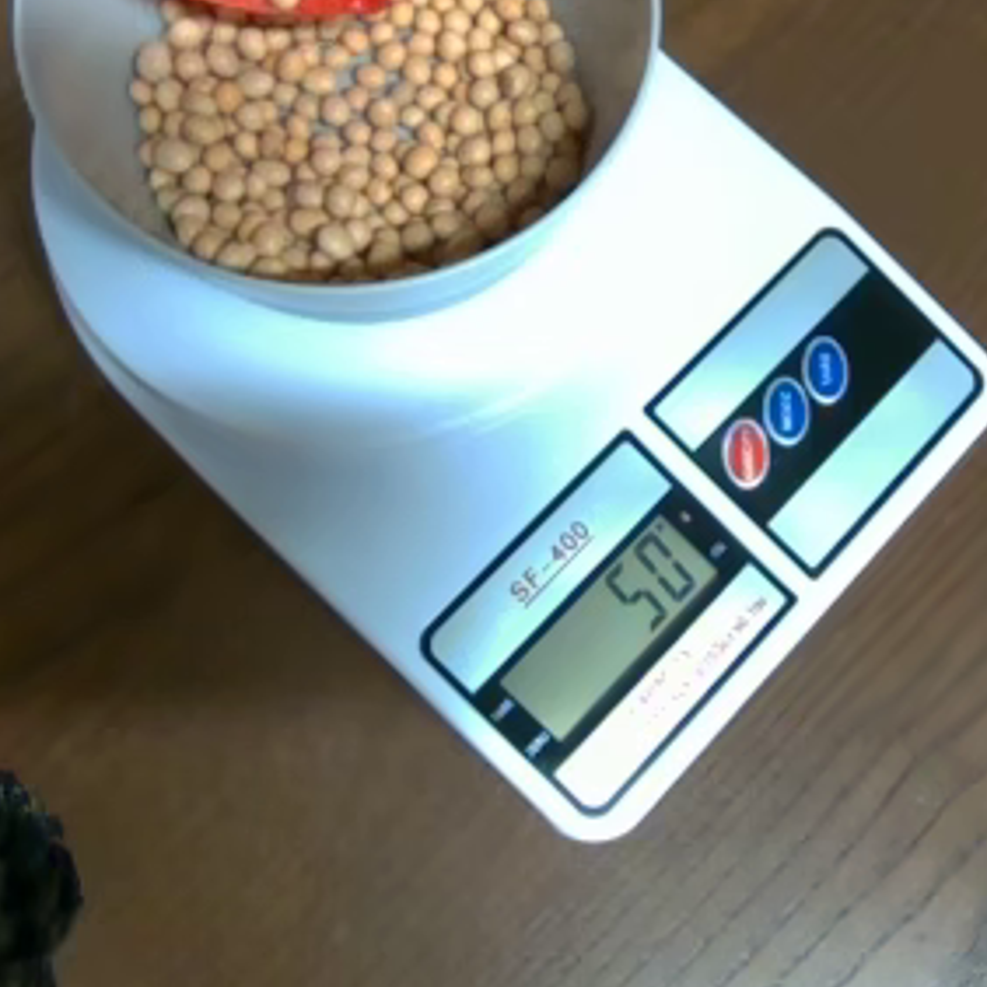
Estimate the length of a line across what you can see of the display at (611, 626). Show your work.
Real size ≈ 5.1 cm
Edge pixels: (529, 709), (692, 546)
Size in pixels = √((692 − 529)² + (709 − 546)²) = 231 px
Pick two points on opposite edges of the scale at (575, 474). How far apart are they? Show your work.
Real size ≈ 15.2 cm
Edge pixels: (271, 544), (716, 98)
Size in pixels = √((716 − 271)² + (544 − 98)²) = 630 px
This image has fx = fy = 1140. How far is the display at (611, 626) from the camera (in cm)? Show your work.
Distance = focal length × real size ÷ size in pixels = 1140 × 5.1 ÷ 231 = 25.2 cm
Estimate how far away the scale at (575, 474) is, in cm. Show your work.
Distance = focal length × real size ÷ size in pixels = 1140 × 15.2 ÷ 630 = 27.5 cm
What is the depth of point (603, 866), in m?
0.256
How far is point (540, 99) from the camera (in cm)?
25.0
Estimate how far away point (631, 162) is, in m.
0.274
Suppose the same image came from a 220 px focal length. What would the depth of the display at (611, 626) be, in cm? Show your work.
Distance = focal length × real size ÷ size in pixels = 220 × 5.1 ÷ 231 = 4.9 cm
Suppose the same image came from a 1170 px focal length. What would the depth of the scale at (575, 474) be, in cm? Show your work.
Distance = focal length × real size ÷ size in pixels = 1170 × 15.2 ÷ 630 = 28.2 cm
